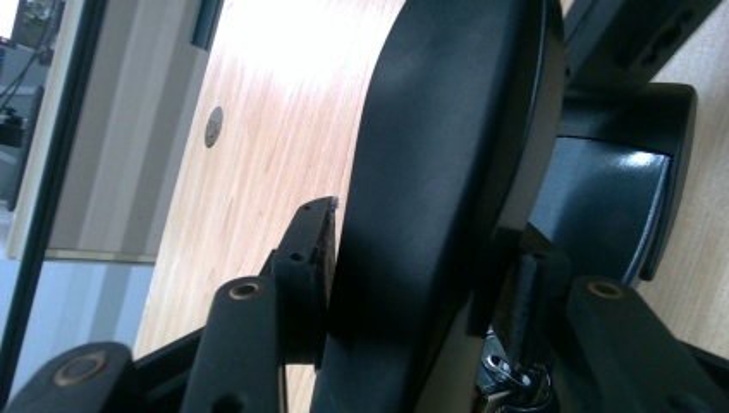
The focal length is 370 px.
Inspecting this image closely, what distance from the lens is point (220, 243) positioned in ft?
1.20

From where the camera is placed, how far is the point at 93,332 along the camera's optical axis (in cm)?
125.8

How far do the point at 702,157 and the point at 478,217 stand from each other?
0.11 m

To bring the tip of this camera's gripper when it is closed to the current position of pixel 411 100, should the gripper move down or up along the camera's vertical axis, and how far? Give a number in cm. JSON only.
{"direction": "up", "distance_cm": 2.4}

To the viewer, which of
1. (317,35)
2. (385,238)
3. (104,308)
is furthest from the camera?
(104,308)

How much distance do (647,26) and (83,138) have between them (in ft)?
4.90

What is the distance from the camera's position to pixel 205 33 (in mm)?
1394

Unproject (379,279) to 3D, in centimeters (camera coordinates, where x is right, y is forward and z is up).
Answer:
(0.2, 6.1, -1.2)

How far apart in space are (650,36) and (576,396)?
0.269ft

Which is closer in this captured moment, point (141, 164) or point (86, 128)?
point (86, 128)

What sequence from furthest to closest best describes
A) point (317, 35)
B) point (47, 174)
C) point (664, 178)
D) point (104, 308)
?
point (104, 308) → point (47, 174) → point (317, 35) → point (664, 178)

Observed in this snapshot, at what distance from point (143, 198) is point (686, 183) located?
1533mm

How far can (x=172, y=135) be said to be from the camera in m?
1.40

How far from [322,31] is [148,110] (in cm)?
129.0

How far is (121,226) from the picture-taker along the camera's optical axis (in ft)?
4.30

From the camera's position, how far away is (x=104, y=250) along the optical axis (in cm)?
127.9

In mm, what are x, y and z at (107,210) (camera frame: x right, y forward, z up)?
(-886, 1274, -16)

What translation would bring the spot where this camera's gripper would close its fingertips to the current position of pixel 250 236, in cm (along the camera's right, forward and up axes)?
(-10.9, 21.0, -1.9)

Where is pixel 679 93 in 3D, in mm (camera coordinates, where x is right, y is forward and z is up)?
(98, 116, 35)

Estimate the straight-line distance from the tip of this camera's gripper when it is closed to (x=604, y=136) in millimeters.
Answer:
78

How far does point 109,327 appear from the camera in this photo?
128.6cm

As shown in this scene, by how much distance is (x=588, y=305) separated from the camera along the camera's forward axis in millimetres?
62

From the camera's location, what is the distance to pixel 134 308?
52.47 inches

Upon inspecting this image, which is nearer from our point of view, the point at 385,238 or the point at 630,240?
the point at 385,238

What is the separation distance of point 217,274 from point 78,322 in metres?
1.22

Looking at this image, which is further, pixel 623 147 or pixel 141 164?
pixel 141 164

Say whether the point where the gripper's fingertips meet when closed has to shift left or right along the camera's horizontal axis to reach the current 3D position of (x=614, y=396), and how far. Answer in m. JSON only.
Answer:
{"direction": "right", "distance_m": 0.024}
